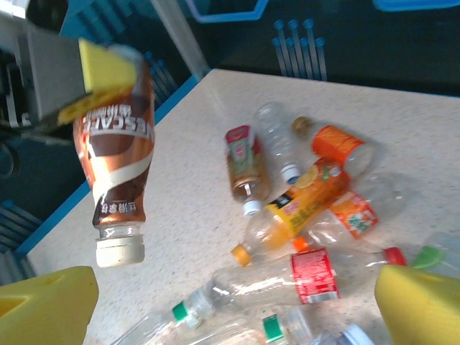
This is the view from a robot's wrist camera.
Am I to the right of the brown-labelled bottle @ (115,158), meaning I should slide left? yes
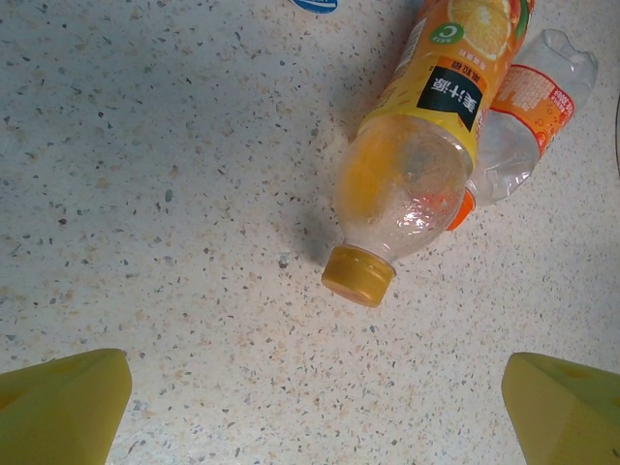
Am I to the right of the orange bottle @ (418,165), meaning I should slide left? no
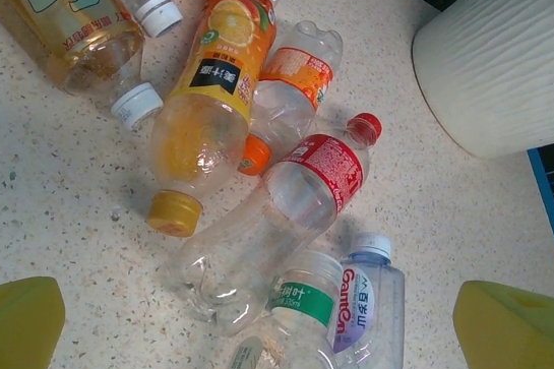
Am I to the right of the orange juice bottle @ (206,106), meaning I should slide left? yes
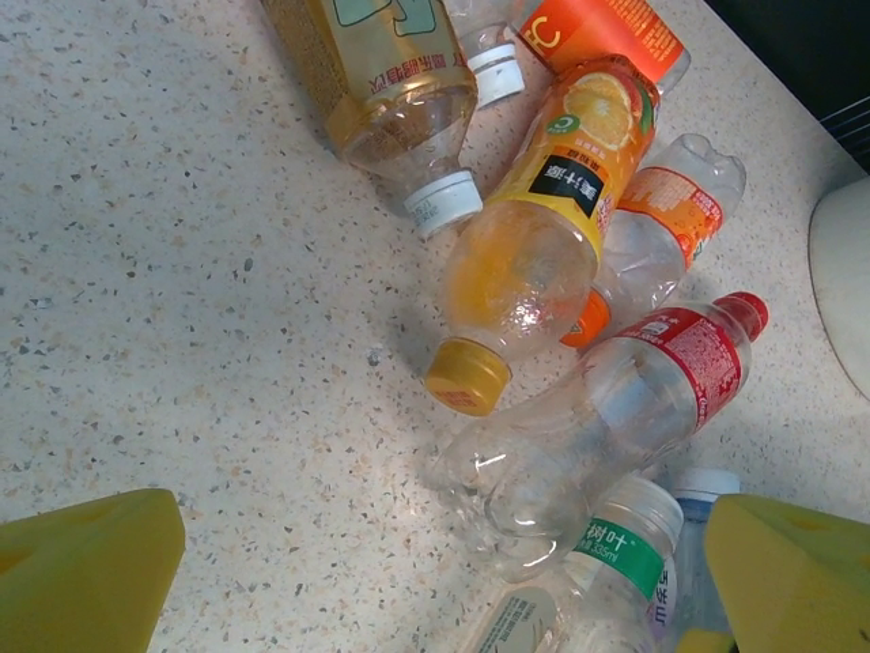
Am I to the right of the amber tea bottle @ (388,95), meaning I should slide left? yes
